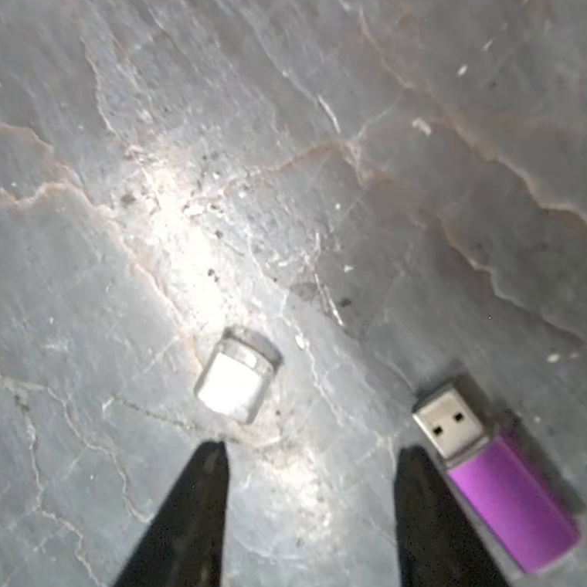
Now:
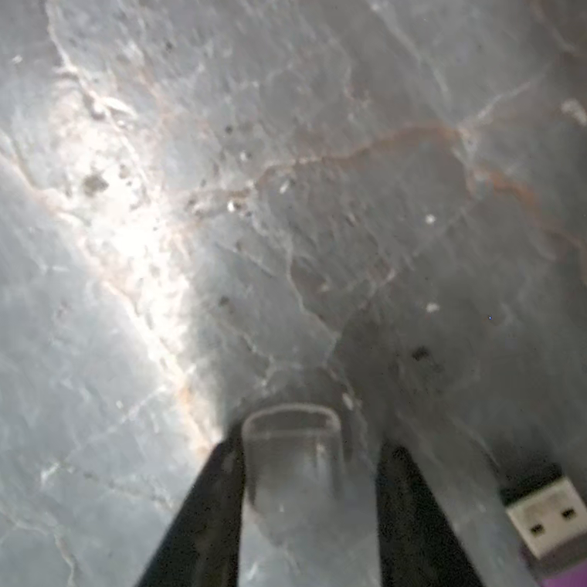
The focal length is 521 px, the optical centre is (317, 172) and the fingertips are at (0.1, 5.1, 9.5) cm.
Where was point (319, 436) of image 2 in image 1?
[280, 369]
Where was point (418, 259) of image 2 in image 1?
[333, 235]
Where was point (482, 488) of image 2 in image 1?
[403, 406]
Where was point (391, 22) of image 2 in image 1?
[295, 81]
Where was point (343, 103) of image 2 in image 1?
[272, 134]
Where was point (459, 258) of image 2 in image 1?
[360, 232]
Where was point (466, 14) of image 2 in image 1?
[340, 71]
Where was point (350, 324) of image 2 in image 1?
[294, 284]
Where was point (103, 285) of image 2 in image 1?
[135, 266]
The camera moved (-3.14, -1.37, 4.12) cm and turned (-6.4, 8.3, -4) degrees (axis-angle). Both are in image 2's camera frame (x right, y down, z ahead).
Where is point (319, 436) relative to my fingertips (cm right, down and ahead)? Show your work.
In image 1: (280, 369)
Lens distortion: small
With the camera's turn undone = (280, 369) rotated by (6.4, -8.3, 4) degrees = (194, 303)
Shift in y = 303 − 436 = -133 px
Pixels from centre = 303 − 172 = 131 px
Depth = (focal length × move down − pixels from centre × move ahead) / shift = (521 × (-1.37) − 131 × 4.12) / (-133) = (-713.77 − 539.72) / (-133) = -1253.49 / (-133) = 9.4 cm
Right of the camera ≈ 0.0 cm
Down from the camera ≈ 4.5 cm
From the fingertips = (right, down, depth) − fingertips = (0.0, 4.5, 9.4) − (0.1, 5.1, 9.5) = (-0.1, -0.6, -0.1) cm
If I closed now, would that point be between the fingertips? yes
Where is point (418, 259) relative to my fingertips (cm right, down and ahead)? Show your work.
In image 1: (333, 235)
Lens distortion: small
With the camera's turn undone = (333, 235) rotated by (6.4, -8.3, 4) degrees = (255, 175)
Shift in x = 255 − 418 = -163 px
Pixels from centre = 255 − 317 = -62 px
Depth = (focal length × move right − pixels from centre × move ahead) / shift = (521 × (-3.14) − (-62) × 4.12) / (-163) = (-1635.94 − (-255.44)) / (-163) = -1380.5 / (-163) = 8.5 cm
Right of the camera = (x − centre x) × depth / focal length = (418 − 317) × 8.5 / 521 = 1.6 cm
Down from the camera = (y − centre y) × depth / focal length = (259 − 172) × 8.5 / 521 = 1.4 cm
From the fingertips = (right, down, depth) − fingertips = (1.6, 1.4, 8.5) − (0.1, 5.1, 9.5) = (1.5, -3.7, -1.0) cm
If I closed now, would that point be between the fingertips? no
